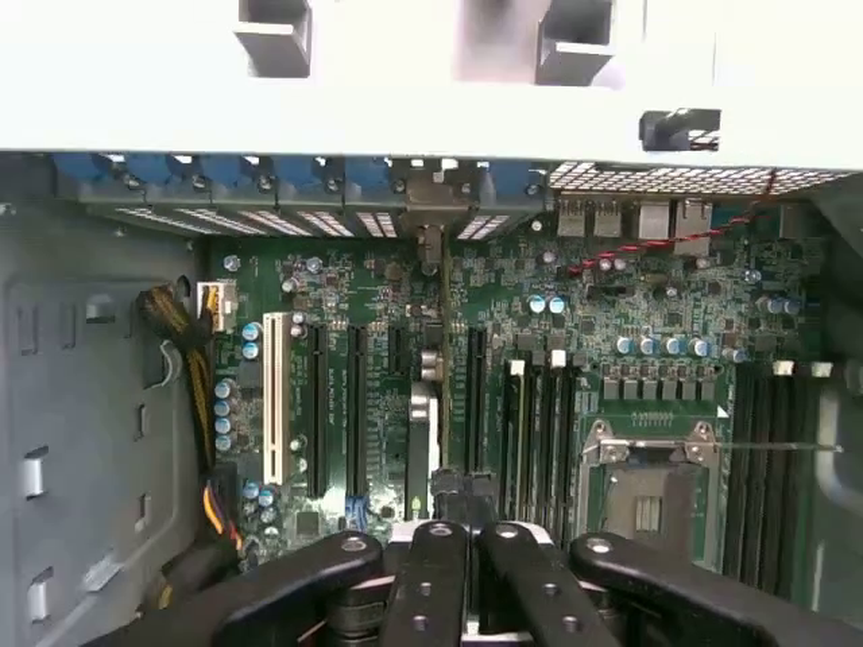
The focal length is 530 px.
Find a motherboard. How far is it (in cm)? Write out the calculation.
Position in the image: (534, 360)
Opposite edges: (216, 381), (735, 386)
Size in pixels = √((735 − 216)² + (386 − 381)²) = 519 px
Physical size ≈ 27.4 cm
Depth = focal length × physical size / size in pixels = 530 × 27.4 / 519 = 28.0 cm
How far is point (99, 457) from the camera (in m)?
0.189
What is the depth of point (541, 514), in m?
0.282
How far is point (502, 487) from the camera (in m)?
0.281
